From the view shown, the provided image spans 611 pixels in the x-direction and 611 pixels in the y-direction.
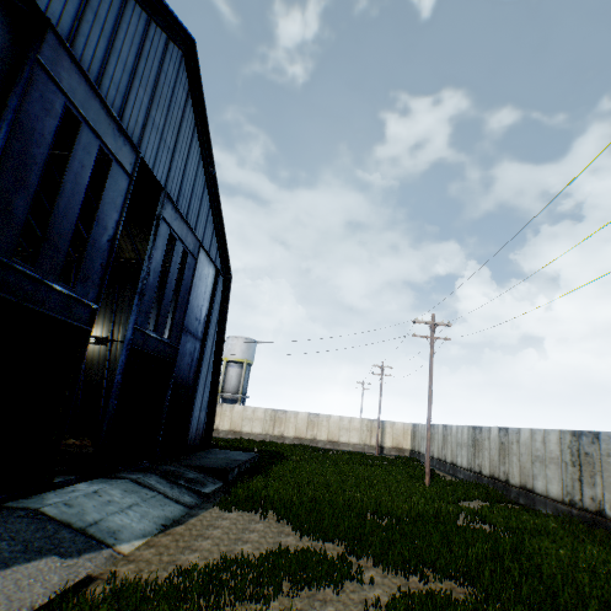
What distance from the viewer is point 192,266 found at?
19.8 meters

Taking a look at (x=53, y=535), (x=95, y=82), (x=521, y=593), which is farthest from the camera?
(x=95, y=82)

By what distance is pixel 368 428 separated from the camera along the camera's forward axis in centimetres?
4396

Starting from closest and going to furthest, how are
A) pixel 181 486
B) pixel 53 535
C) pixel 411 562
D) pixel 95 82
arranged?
pixel 53 535, pixel 411 562, pixel 95 82, pixel 181 486

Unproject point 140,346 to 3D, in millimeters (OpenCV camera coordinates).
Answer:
(-6113, 1551, 15380)

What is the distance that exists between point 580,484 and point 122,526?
1576 centimetres

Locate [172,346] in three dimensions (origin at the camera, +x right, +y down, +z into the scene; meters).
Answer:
(-5.91, 1.86, 18.37)

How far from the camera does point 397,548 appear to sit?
32.1 ft

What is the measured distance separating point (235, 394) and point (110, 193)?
42.3 meters

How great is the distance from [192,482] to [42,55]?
1384 cm

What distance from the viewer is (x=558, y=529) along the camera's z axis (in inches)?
490

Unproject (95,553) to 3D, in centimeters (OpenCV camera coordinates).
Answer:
(-422, 505, 830)

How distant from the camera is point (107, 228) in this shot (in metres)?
12.6

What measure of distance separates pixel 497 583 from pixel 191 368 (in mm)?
17259

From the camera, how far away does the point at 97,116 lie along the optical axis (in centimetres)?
1156

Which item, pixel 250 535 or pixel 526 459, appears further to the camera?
pixel 526 459

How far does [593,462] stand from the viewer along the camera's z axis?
13.7 meters

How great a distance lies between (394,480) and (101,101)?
20385 mm

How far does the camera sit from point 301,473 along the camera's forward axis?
21.1m

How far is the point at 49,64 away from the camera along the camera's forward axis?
9694 millimetres

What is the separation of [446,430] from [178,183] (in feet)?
87.3

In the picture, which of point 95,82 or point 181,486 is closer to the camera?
point 95,82

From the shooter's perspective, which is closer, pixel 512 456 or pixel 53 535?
pixel 53 535
